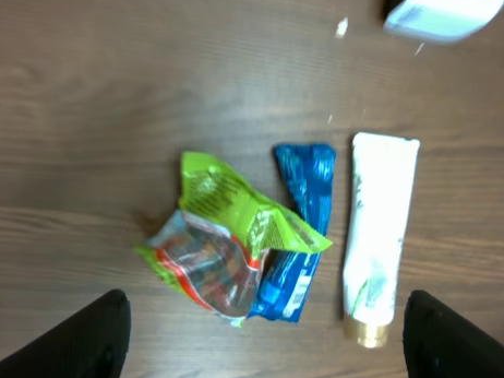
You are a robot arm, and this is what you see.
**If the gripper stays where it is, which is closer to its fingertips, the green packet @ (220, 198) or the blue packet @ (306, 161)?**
the green packet

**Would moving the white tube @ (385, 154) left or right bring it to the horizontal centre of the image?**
left

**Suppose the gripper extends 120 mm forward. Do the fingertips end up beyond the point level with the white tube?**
no

